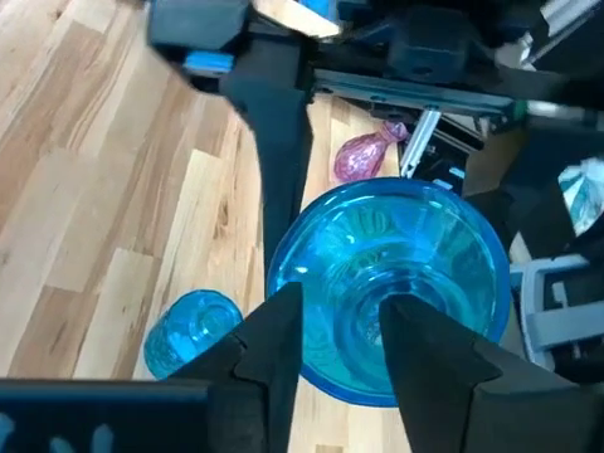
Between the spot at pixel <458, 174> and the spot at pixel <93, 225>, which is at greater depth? The spot at pixel <458, 174>
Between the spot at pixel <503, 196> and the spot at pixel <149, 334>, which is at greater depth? The spot at pixel <149, 334>
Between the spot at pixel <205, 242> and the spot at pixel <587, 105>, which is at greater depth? The spot at pixel <205, 242>
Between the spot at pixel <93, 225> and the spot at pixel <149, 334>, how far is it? 12 centimetres
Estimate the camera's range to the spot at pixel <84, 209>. 39 centimetres
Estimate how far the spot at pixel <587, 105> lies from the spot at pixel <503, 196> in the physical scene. 4 centimetres
